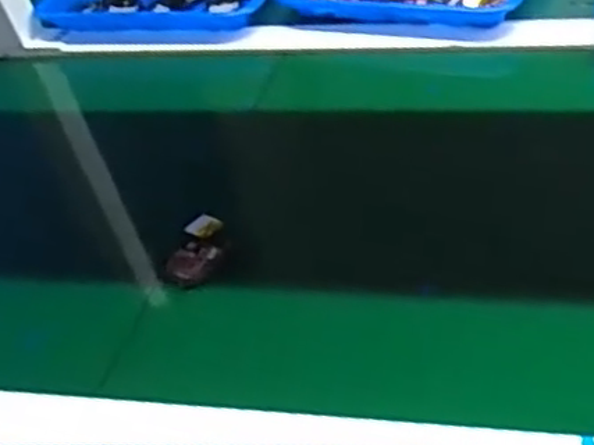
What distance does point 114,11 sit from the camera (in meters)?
0.881

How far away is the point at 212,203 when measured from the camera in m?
1.198

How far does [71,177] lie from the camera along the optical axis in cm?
99.4

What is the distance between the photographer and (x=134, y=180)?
1.067 metres

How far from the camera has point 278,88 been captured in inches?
31.56

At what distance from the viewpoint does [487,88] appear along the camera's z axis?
0.763 meters

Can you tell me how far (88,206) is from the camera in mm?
1025
